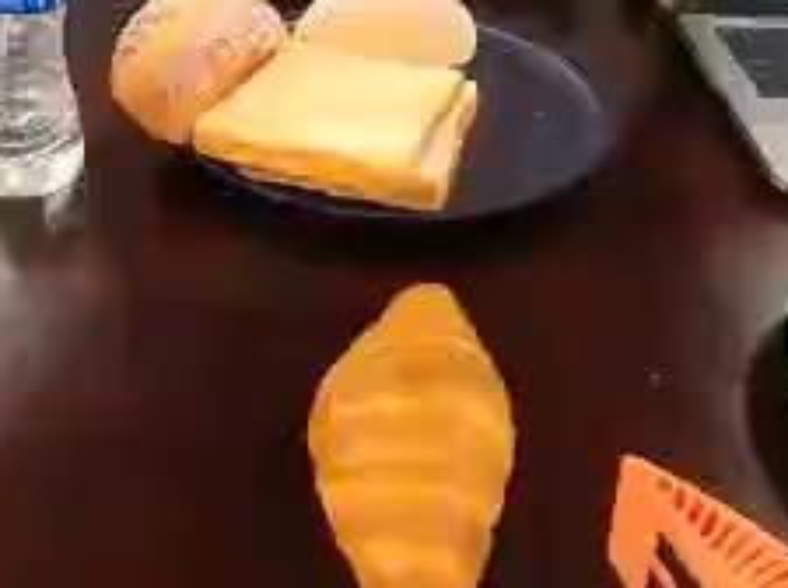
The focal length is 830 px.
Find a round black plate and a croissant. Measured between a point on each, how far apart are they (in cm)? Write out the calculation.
Round black plate: at (544, 131), depth ≈ 46.3 cm
Croissant: at (411, 439), depth ≈ 25.3 cm
Gap across the image ≈ 17.6 cm
Depth gap = 46.3 - 25.3 = 21.0 cm
Total distance = √(gap across the image² + depth gap²) = √(17.6² + 21.0²) = 27.4 cm
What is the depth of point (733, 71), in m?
0.502
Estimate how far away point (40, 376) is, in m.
0.328
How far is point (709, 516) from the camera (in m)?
0.150
